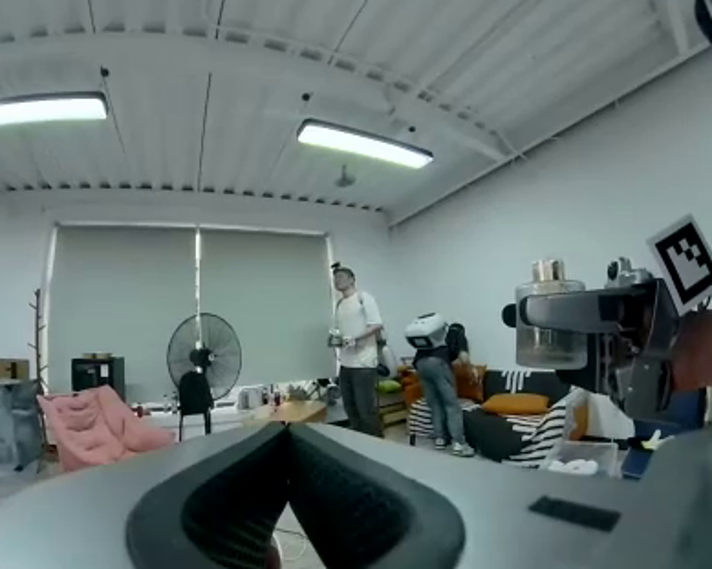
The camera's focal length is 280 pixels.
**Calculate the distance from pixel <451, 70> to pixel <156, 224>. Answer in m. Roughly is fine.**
3.3 m

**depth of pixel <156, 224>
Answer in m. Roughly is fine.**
2.6 m

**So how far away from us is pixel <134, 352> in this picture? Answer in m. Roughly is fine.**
2.4 m

